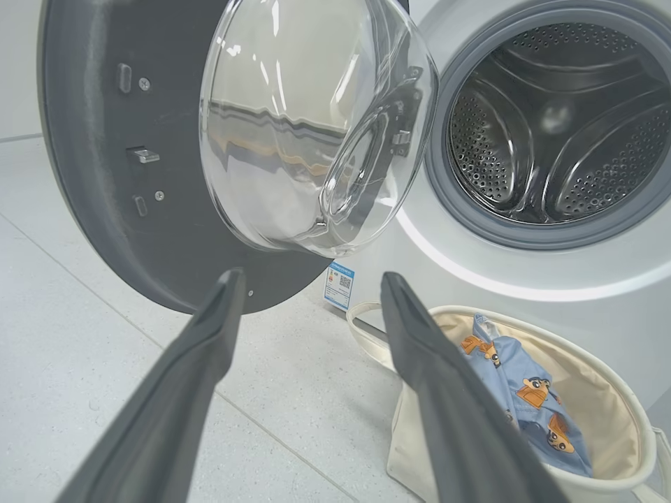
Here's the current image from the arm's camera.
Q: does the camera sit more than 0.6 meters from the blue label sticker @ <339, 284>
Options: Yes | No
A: Yes
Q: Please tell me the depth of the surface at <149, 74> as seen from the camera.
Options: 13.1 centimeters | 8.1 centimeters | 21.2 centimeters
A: 21.2 centimeters
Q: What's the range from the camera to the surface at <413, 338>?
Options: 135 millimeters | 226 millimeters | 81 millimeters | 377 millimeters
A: 81 millimeters
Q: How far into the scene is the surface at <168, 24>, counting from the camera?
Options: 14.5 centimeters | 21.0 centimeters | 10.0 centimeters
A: 21.0 centimeters
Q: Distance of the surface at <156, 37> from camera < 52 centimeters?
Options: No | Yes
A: Yes
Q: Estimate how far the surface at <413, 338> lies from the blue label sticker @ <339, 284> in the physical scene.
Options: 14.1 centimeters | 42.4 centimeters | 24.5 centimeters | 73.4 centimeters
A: 73.4 centimeters
